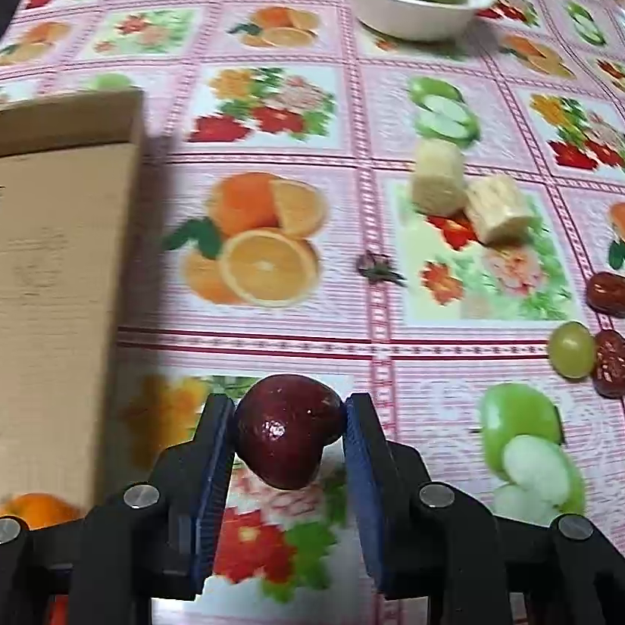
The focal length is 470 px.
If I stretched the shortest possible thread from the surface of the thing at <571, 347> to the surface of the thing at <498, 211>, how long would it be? 5.8 centimeters
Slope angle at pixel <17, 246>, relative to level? 3 deg
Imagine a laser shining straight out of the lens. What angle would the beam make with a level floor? 58 deg
